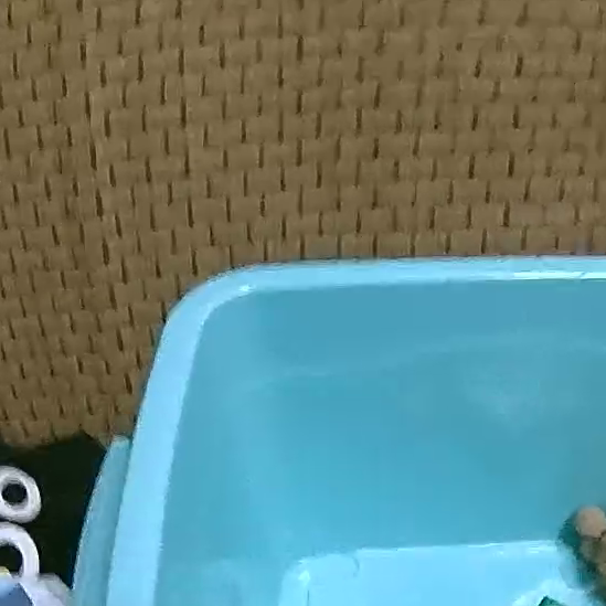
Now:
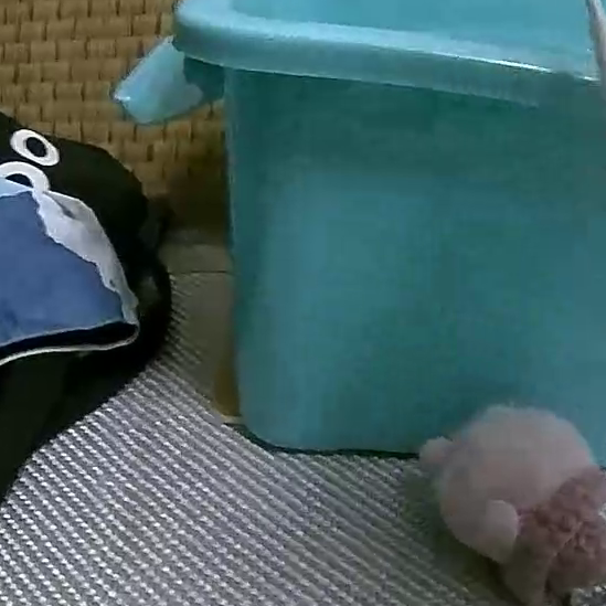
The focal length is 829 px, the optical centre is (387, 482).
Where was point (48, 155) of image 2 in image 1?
[29, 500]
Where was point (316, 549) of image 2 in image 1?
out of view
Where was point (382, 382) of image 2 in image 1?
out of view
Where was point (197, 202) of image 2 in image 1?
hidden
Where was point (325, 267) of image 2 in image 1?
out of view
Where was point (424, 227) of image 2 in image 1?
out of view
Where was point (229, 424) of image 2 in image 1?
out of view
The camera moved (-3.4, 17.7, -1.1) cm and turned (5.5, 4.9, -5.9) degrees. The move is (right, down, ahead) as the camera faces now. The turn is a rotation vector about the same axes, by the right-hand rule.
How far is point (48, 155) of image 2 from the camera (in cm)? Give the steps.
Same point in image 1: (29, 500)
Lens distortion: too large to triangulate
Depth ≈ 34.9 cm
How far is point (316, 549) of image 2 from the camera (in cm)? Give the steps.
Same point in image 1: out of view, so can't triangulate
Depth ≈ 26.1 cm
